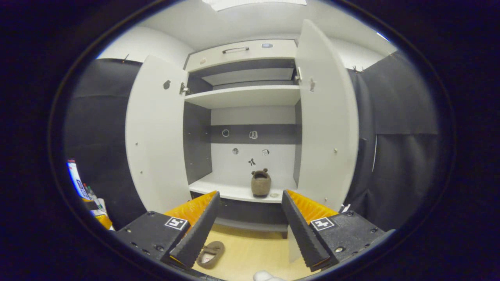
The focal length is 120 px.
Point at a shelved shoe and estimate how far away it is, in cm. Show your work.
Pixel: (260, 183)
Opposite edges: (250, 183), (271, 183)
Size in pixels = 271 - 250 = 21 px
True size ≈ 8.2 cm
Depth = focal length · true size / size in pixels = 120 · 8.2 / 21 = 46.9 cm
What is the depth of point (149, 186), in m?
0.269
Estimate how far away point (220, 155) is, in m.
0.741
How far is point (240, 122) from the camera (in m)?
0.712
